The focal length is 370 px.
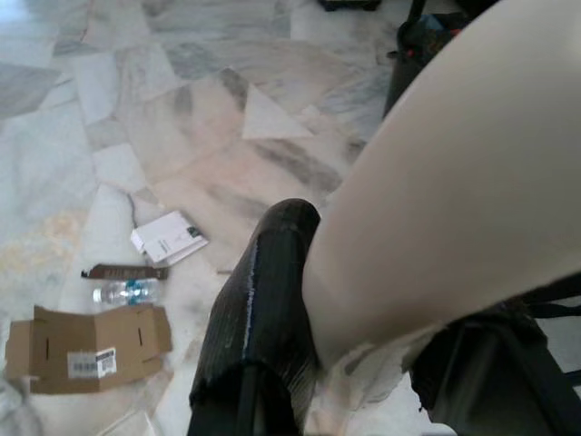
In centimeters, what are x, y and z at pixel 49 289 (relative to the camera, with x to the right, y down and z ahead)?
(-54.0, 17.4, 81.3)

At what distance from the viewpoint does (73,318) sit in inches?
29.23

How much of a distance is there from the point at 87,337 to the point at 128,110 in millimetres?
687

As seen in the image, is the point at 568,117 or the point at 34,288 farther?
the point at 34,288

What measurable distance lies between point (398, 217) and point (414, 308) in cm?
2.3

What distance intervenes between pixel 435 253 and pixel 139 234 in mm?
885

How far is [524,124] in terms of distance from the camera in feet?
0.174

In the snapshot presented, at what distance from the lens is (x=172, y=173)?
99.7 cm

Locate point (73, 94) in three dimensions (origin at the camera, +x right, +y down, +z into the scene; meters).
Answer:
(-0.686, -0.366, 1.146)

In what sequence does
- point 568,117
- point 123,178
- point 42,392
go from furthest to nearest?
point 123,178, point 42,392, point 568,117

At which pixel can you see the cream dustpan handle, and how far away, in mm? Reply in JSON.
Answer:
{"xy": [453, 199], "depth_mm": 63}

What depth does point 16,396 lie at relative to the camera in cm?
69.7

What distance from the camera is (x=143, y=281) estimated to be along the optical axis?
80.4cm

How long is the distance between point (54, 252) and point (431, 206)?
0.990 metres

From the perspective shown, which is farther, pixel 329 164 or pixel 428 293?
pixel 329 164

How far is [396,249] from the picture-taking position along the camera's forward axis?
7.4 cm

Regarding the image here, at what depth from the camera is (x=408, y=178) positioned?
6.8 centimetres

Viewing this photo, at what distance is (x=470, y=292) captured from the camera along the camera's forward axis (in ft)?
0.242
